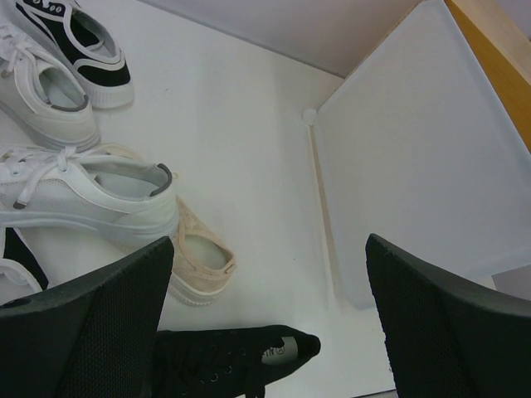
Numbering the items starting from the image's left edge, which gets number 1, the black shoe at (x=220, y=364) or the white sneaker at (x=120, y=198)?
The white sneaker
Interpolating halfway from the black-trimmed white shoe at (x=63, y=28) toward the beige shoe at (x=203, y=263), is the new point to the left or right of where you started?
Right
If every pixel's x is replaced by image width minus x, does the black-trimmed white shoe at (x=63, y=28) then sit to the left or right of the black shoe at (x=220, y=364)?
Right
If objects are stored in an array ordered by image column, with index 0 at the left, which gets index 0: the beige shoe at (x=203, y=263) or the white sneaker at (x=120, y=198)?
The white sneaker
